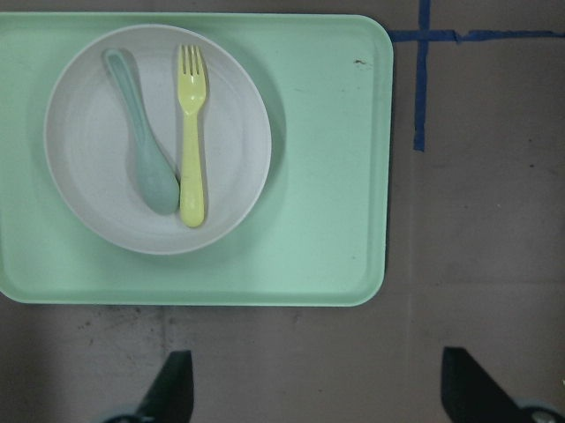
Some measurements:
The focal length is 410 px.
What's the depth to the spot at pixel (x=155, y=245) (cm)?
About 38.6 cm.
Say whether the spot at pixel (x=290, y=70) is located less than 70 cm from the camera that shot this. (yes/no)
Yes.
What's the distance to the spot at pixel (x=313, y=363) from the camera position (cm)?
About 41.9 cm.
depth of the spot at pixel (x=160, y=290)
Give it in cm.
About 40.4 cm.
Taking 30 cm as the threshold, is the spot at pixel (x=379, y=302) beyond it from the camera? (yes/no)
Yes.
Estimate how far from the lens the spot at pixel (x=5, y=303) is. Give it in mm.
About 407 mm.
